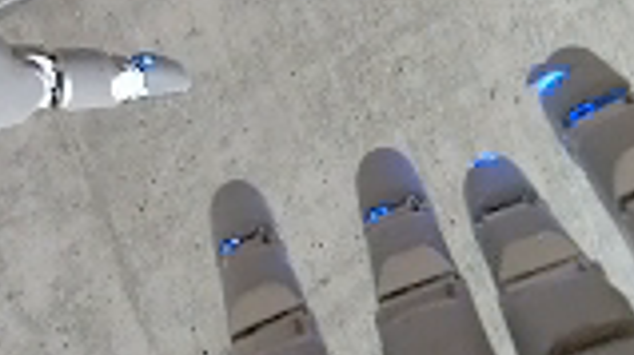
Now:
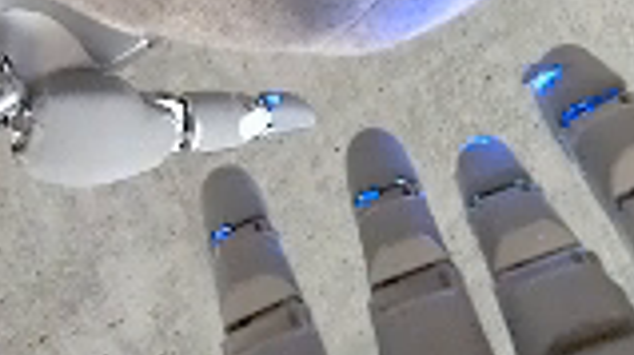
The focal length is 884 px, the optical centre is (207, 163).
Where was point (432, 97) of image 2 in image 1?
[343, 84]
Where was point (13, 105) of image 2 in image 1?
out of view
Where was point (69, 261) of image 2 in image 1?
out of view
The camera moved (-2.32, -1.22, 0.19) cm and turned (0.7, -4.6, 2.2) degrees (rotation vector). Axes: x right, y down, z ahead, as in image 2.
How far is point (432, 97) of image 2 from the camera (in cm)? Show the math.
Match in image 1: (343, 84)
Lens distortion: small, but non-square pixels can throw off triangulation
Depth by eye ≈ 109.5 cm
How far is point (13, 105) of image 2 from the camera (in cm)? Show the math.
Match in image 1: out of view, so can't triangulate
Depth by eye ≈ 34.4 cm
